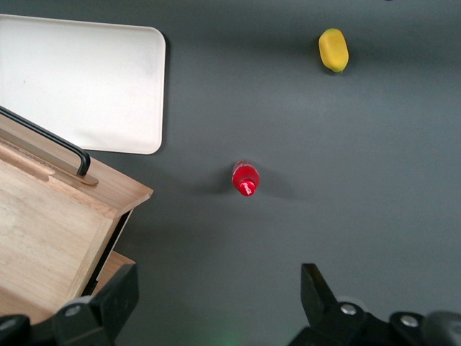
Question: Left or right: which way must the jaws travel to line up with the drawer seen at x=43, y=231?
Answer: left

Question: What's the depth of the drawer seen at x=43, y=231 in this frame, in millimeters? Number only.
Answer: 440

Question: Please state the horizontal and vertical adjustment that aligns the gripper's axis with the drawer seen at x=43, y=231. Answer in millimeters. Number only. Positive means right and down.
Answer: (-296, 75)

